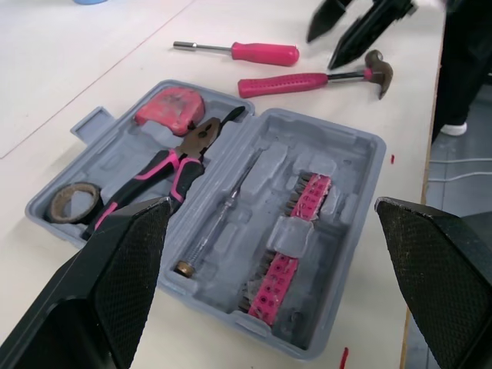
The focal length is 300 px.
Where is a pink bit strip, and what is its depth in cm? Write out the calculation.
Location: (267, 301)
Opposite edges: (260, 318), (287, 256)
Size in the image = √((287 - 260)² + (318 - 256)²) = 68 px
Actual size ≈ 4.4 cm
Distance = focal length × actual size / size in the image = 300 × 4.4 / 68 = 19.4 cm
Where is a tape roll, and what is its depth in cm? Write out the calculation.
Location: (55, 211)
Opposite edges: (49, 203), (102, 203)
Size in the image = 102 - 49 = 53 px
Actual size ≈ 4.4 cm
Distance = focal length × actual size / size in the image = 300 × 4.4 / 53 = 24.9 cm
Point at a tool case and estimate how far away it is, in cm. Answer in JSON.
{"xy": [294, 144], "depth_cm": 28.5}
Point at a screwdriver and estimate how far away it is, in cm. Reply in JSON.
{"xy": [284, 55], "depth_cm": 37.8}
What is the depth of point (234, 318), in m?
0.185
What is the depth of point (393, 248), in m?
0.095
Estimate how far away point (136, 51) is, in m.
0.425
